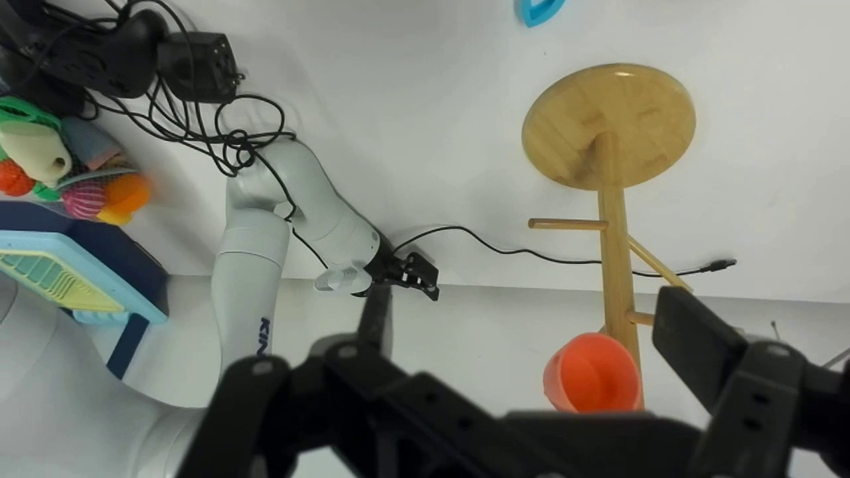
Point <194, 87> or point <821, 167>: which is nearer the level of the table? Point <821, 167> is lower.
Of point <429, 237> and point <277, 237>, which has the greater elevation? It's point <277, 237>.
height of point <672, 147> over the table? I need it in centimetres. It's 1.7 centimetres up.
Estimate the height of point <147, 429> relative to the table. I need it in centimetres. Its height is 32.8 centimetres.
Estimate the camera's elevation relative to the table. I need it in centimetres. It's 40.2 centimetres up.
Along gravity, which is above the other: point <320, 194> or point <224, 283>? It's point <224, 283>.
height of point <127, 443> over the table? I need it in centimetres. It's 34.1 centimetres up.
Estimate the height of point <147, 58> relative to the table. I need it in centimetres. Its height is 3.3 centimetres.
